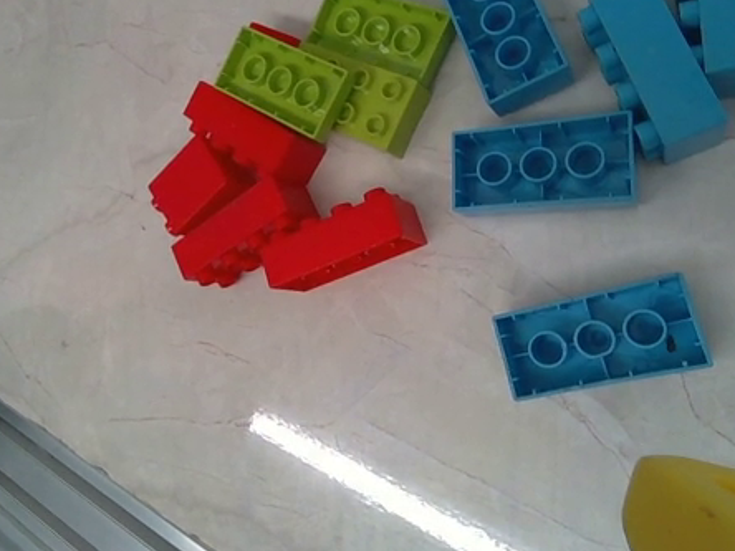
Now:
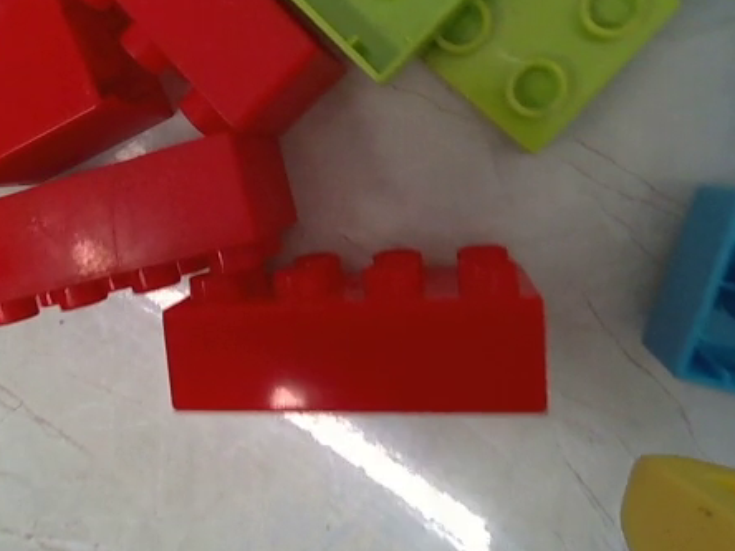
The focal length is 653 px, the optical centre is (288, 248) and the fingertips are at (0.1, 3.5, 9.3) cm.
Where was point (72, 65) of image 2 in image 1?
[215, 170]
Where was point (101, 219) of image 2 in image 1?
[232, 223]
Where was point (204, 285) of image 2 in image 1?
[273, 235]
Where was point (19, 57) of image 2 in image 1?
[198, 174]
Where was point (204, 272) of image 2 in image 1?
[272, 231]
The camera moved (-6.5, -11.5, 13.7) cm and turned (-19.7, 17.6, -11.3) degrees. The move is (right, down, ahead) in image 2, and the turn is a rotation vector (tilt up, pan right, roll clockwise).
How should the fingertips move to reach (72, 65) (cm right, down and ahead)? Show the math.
Match in image 1: (215, 170)
Lens distortion: small
With the camera's turn undone = (215, 170) rotated by (19.7, -17.6, 11.3) degrees = (21, -137)
Disparity in y = -137 − 65 = -202 px
Pixels from centre = -137 − 248 = -385 px
Depth = (focal length × move down − pixels from centre × move ahead) ÷ disparity = (653 × (-11.5) − (-385) × 13.7) ÷ (-202) = (-7509.5 − (-5274.5)) ÷ (-202) = -2235 ÷ (-202) = 11.1 cm
Right of the camera = (x − centre x) × depth ÷ focal length = (72 − 288) × 11.1 ÷ 653 = -3.7 cm
Down from the camera = (y − centre y) × depth ÷ focal length = (65 − 248) × 11.1 ÷ 653 = -3.1 cm
Offset = (right, down, depth) − fingertips = (-3.7, -3.1, 11.1) − (0.1, 3.5, 9.3) = (-3.8, -6.6, 1.8) cm
Between the fingers? no
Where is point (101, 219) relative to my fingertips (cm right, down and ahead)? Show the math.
Match in image 1: (232, 223)
Lens distortion: small
With the camera's turn undone = (232, 223) rotated by (19.7, -17.6, 11.3) degrees = (35, -62)
Disparity in y = -62 − 219 = -281 px
Pixels from centre = -62 − 248 = -310 px
Depth = (focal length × move down − pixels from centre × move ahead) ÷ disparity = (653 × (-11.5) − (-310) × 13.7) ÷ (-281) = (-7509.5 − (-4247)) ÷ (-281) = -3262.5 ÷ (-281) = 11.6 cm
Right of the camera = (x − centre x) × depth ÷ focal length = (101 − 288) × 11.6 ÷ 653 = -3.3 cm
Down from the camera = (y − centre y) × depth ÷ focal length = (219 − 248) × 11.6 ÷ 653 = -0.5 cm
Offset = (right, down, depth) − fingertips = (-3.3, -0.5, 11.6) − (0.1, 3.5, 9.3) = (-3.4, -4.0, 2.3) cm
Between the fingers? no
